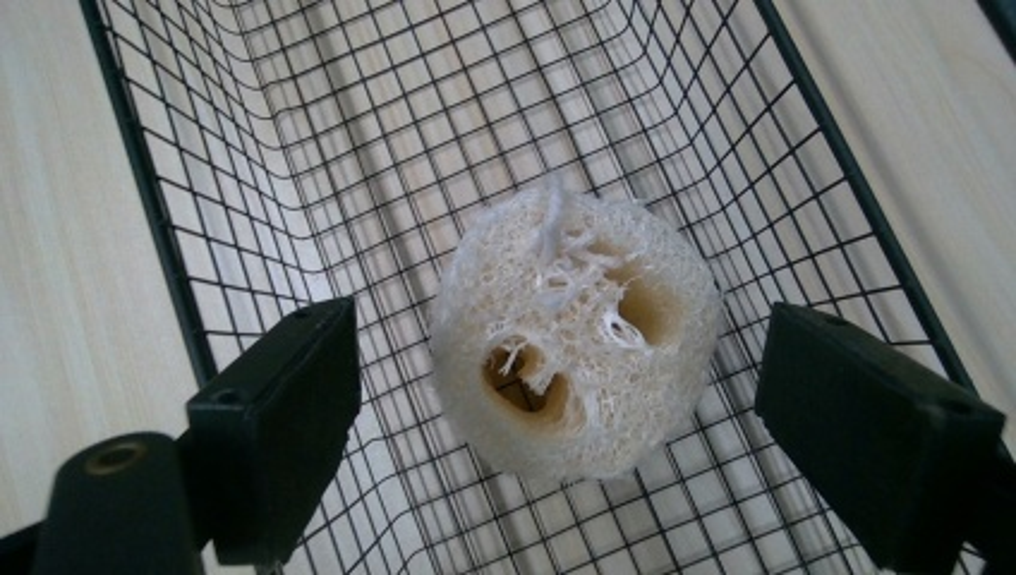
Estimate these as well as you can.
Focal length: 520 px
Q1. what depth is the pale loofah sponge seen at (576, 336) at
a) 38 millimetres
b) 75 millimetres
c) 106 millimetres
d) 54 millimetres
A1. c

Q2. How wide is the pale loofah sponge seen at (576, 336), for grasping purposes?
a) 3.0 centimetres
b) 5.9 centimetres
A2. b

